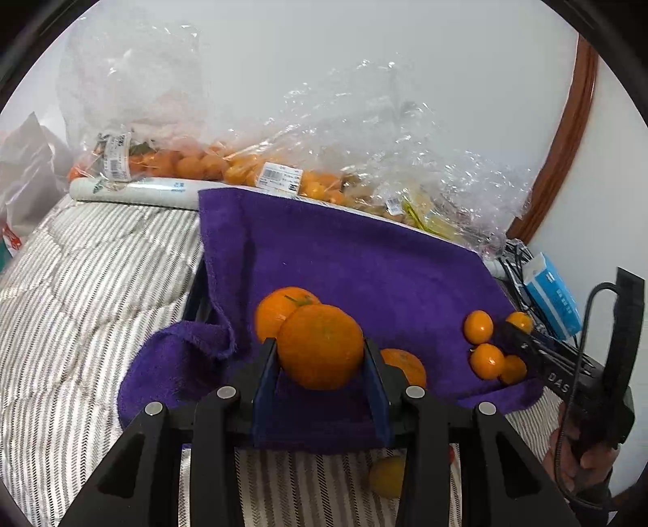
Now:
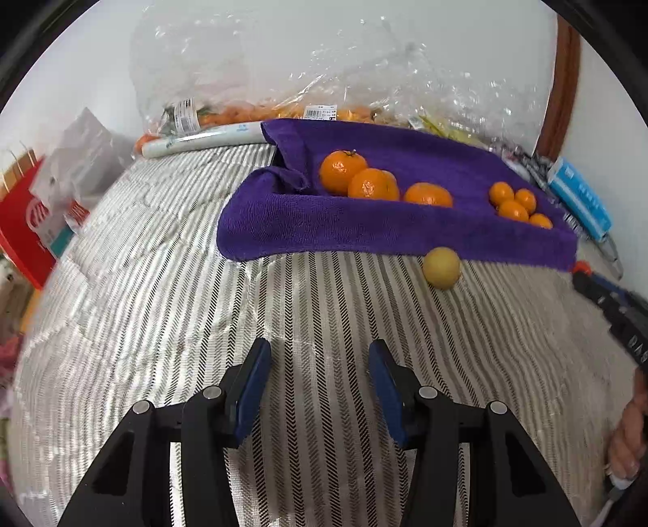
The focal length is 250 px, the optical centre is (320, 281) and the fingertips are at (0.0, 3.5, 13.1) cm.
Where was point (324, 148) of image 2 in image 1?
[274, 241]
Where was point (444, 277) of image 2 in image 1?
[391, 491]
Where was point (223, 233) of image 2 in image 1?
[123, 417]
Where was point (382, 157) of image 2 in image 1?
[346, 259]
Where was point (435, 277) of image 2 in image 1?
[381, 492]
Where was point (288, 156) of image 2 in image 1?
[215, 280]
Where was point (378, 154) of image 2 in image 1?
[342, 256]
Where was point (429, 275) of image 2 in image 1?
[375, 488]
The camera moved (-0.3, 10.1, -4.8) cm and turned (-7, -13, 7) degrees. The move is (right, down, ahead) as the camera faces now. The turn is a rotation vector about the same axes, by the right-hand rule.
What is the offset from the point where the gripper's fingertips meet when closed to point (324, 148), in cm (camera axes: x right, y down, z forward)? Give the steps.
In image 1: (274, 241)
Lens distortion: too large to triangulate
Depth ≈ 27.7 cm
Right of the camera ≈ 0.6 cm
Down from the camera ≈ -16.4 cm
From the fingertips = (right, down, depth) − fingertips = (0.6, -16.4, 27.7) − (0.0, 3.5, 13.1) = (0.6, -19.9, 14.6) cm
If I closed now, would that point be between the fingertips? no
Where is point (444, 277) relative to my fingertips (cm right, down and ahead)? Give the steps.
In image 1: (391, 491)
Lens distortion: too large to triangulate
Depth ≈ 14.2 cm
Right of the camera ≈ 7.8 cm
Down from the camera ≈ -0.2 cm
From the fingertips = (right, down, depth) − fingertips = (7.8, -0.2, 14.2) − (0.0, 3.5, 13.1) = (7.8, -3.7, 1.1) cm
If I closed now, would that point be between the fingertips? no
